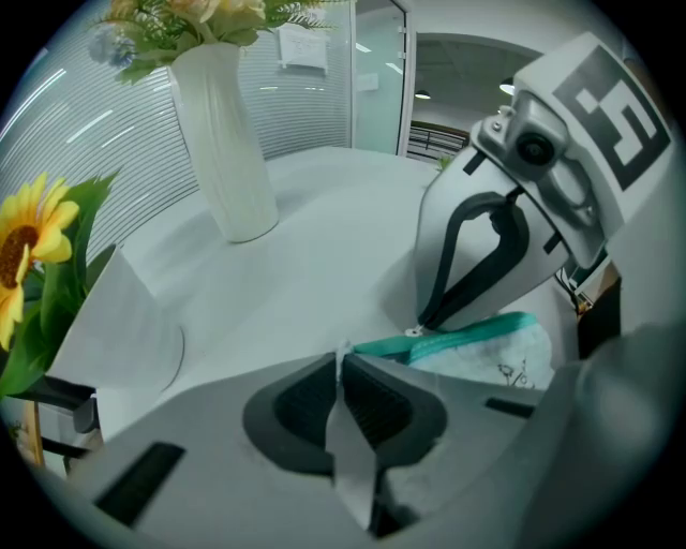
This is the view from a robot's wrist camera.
I'd like the distance from the camera to the spot at (392,272). Round it.
16 cm
How much extra depth does the spot at (215,219) have over the white vase at pixel (225,150)? Round it.
6 cm
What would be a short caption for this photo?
Two grippers at a white table
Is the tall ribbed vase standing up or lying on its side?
The tall vase is standing upright on the table.
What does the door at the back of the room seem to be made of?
Glass with a metal frame
